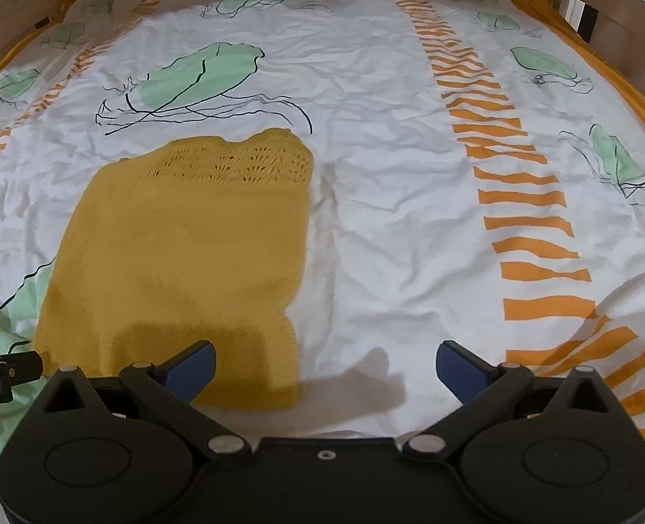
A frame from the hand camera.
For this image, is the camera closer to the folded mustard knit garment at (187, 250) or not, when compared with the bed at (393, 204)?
yes
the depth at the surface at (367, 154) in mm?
around 306 mm
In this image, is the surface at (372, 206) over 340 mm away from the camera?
no
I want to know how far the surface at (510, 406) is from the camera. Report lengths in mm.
around 64 mm
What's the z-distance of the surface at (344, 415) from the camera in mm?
around 178 mm
